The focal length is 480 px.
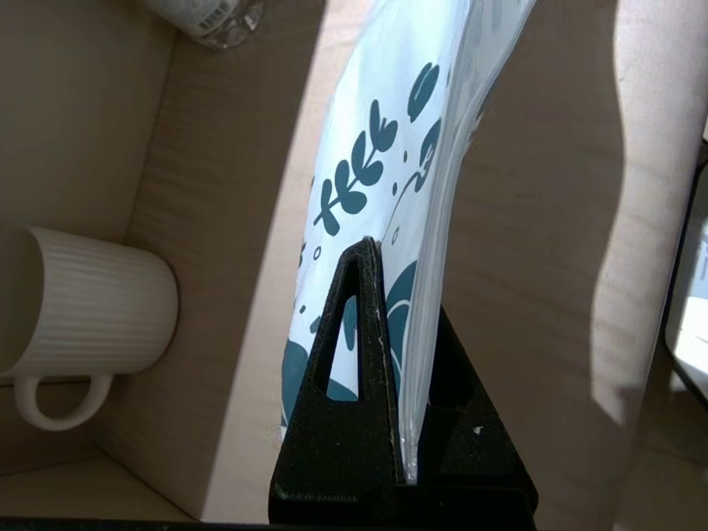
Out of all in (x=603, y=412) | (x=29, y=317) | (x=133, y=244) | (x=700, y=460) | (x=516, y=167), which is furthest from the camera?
(x=700, y=460)

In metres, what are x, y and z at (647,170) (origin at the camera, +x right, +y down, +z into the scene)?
(0.127, -0.041, 0.212)

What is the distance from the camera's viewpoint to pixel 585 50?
22.6cm

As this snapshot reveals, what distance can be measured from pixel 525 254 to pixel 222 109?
24.1 centimetres

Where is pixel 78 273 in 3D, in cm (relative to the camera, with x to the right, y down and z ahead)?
(-16.3, 0.5, 27.7)

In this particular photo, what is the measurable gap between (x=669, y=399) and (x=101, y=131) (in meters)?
0.915

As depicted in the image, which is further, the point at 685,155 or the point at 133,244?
the point at 133,244

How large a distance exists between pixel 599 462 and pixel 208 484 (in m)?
0.226

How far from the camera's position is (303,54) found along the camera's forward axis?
0.316 metres

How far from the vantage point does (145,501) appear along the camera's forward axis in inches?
12.15

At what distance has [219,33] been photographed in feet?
1.098

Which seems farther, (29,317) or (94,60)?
(94,60)

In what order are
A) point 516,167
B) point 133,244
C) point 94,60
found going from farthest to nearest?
point 133,244
point 94,60
point 516,167

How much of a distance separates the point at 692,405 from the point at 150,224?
34.44 inches

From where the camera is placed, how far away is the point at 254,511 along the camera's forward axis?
27.9 cm

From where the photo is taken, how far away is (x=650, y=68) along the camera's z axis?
21.5 centimetres

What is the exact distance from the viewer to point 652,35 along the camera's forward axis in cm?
21.5

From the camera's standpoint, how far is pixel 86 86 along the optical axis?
0.338 m

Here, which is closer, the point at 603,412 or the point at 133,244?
the point at 603,412

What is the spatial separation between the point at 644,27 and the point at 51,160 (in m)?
0.358

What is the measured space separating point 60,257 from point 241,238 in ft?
0.354

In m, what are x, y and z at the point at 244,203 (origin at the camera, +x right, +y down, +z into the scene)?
(-0.074, -0.042, 0.323)

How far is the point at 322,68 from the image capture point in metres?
0.306
